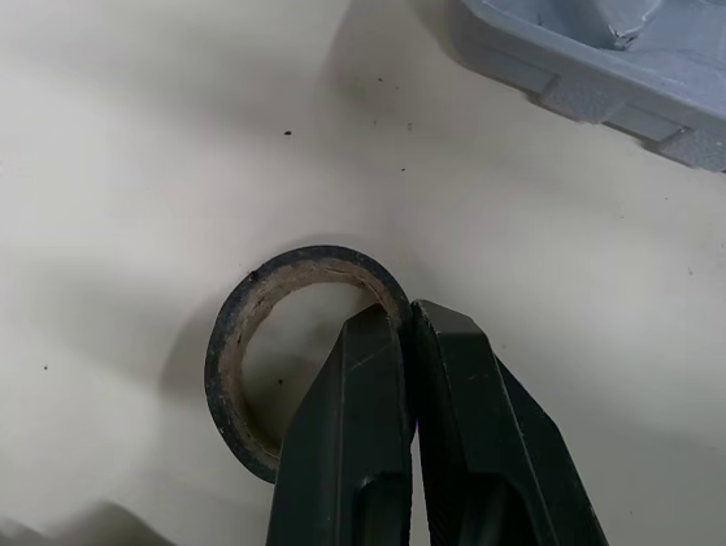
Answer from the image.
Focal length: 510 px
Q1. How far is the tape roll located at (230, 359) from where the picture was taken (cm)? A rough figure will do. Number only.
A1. 9

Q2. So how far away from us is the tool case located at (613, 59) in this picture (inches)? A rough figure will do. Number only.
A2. 4

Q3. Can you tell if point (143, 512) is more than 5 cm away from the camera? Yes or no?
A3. Yes.

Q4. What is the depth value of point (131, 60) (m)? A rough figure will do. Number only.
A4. 0.10

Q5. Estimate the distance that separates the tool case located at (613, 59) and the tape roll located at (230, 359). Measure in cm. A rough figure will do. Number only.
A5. 9

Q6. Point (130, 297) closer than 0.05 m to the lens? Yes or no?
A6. No.

